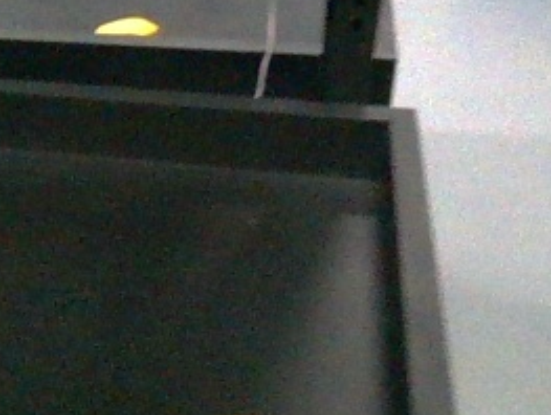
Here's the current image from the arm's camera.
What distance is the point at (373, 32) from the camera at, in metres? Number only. 0.815
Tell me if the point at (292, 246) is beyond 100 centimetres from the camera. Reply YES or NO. NO.
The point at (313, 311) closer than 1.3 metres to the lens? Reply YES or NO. YES.
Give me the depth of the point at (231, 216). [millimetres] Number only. 804
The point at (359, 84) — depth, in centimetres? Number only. 84.6
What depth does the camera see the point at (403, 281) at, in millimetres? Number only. 664
